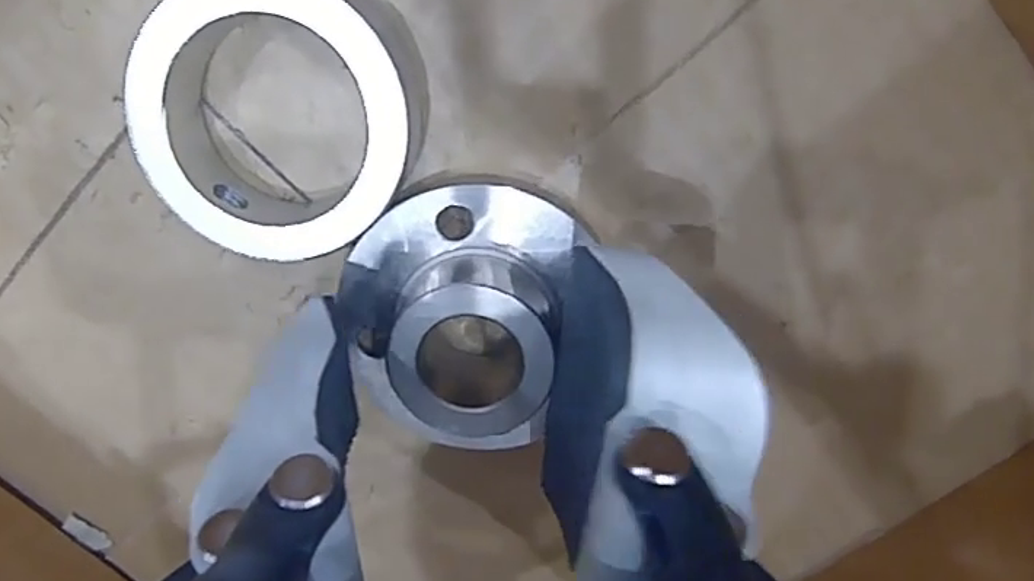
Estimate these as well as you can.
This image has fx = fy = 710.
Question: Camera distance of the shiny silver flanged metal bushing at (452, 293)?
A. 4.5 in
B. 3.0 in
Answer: A

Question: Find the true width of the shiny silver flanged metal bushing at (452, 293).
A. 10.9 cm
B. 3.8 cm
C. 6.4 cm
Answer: B

